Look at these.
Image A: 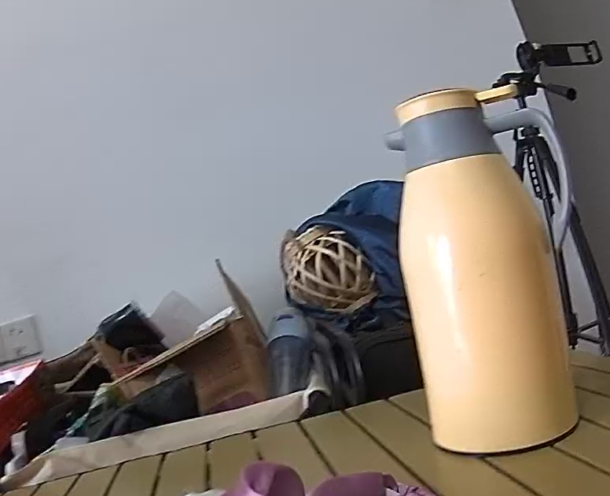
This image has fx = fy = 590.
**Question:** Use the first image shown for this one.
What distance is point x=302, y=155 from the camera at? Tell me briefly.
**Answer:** 1.36 m from the camera.

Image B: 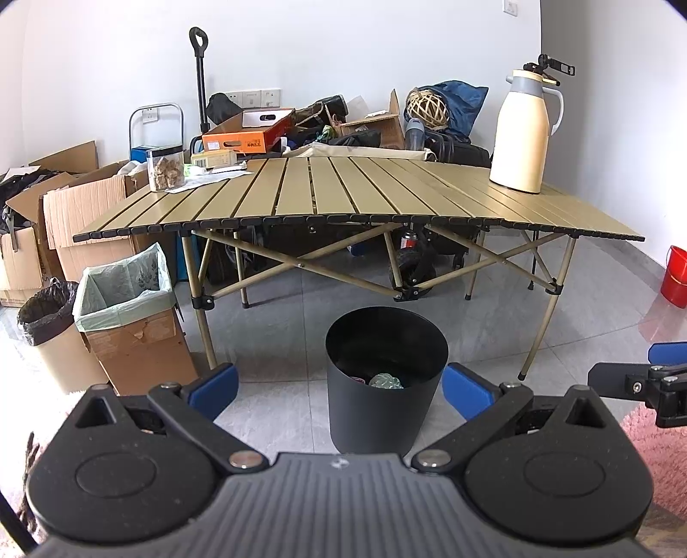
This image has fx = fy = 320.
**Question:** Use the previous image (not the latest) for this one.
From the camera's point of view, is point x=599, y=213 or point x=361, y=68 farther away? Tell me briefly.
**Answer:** That would be point x=599, y=213.

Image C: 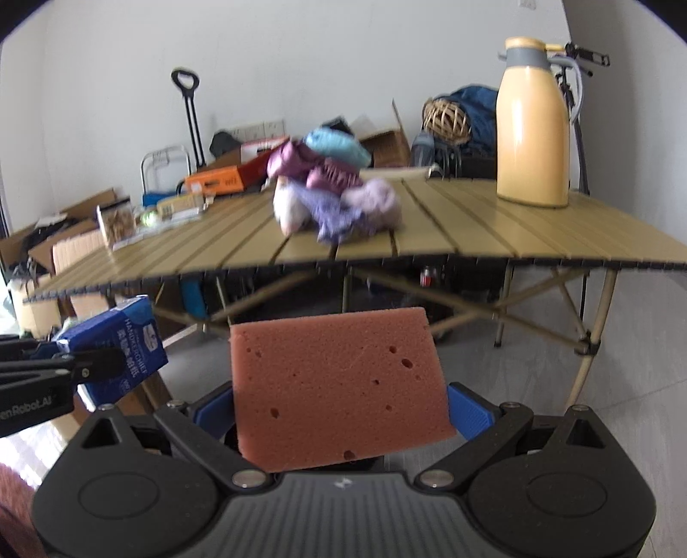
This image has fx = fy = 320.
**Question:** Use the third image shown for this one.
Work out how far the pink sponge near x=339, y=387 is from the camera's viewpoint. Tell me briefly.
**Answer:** Approximately 0.13 m.

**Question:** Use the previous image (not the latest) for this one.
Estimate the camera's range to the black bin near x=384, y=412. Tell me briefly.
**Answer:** I'd estimate 0.49 m.

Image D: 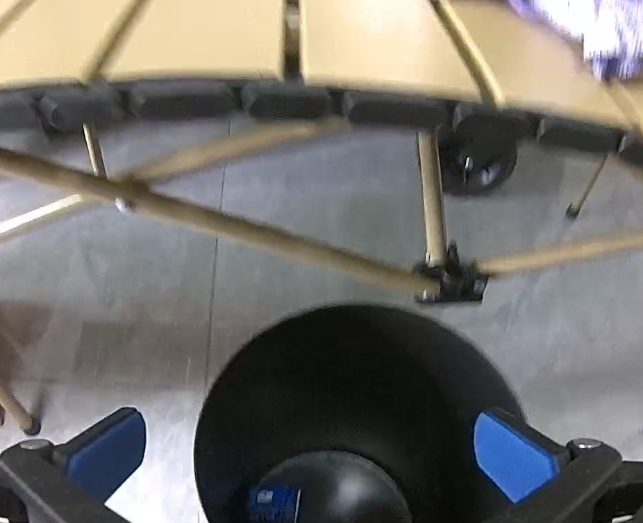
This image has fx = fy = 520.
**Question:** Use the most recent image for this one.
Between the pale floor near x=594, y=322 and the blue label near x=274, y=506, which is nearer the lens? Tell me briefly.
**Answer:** The nearer one is the blue label.

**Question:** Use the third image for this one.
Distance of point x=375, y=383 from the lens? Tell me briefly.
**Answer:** Maybe 0.13 m.

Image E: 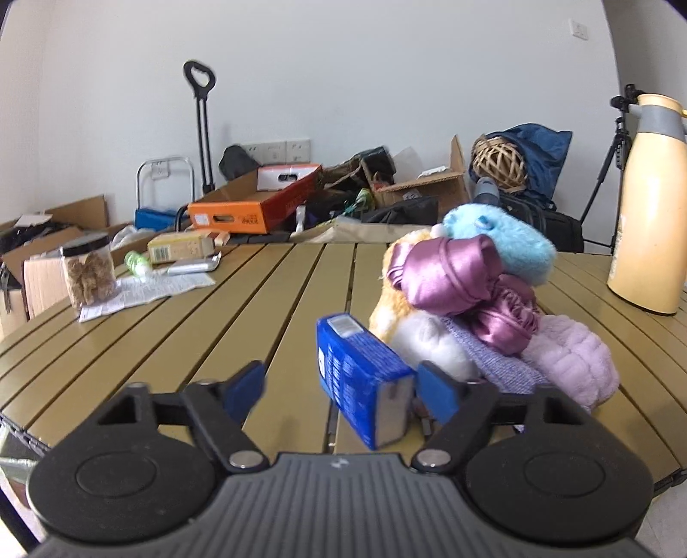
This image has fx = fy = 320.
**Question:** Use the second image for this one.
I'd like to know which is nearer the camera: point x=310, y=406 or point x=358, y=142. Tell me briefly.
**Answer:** Going with point x=310, y=406.

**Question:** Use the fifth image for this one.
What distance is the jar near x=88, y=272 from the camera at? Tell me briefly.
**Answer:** 0.35 m from the camera.

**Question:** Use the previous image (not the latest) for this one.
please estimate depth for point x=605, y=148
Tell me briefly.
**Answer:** It's roughly 0.15 m from the lens.

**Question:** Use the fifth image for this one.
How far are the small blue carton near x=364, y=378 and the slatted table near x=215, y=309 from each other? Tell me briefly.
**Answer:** That's roughly 0.25 m.

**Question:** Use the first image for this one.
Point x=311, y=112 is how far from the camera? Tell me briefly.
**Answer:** I'd say 1.38 m.

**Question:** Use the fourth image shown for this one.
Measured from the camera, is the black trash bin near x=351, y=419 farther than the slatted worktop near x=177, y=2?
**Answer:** yes

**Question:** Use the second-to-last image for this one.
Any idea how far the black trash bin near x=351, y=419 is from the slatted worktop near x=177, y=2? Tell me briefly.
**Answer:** I get 0.42 m.

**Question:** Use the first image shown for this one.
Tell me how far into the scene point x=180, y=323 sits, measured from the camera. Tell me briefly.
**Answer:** 1.16 m from the camera.

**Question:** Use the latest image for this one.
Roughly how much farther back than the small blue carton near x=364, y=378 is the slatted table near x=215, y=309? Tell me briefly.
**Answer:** Approximately 0.20 m.

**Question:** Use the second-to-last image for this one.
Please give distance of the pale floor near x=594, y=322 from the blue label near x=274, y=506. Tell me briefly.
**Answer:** ~0.55 m

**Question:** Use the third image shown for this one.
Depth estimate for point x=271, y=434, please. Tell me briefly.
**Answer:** Close to 0.11 m.

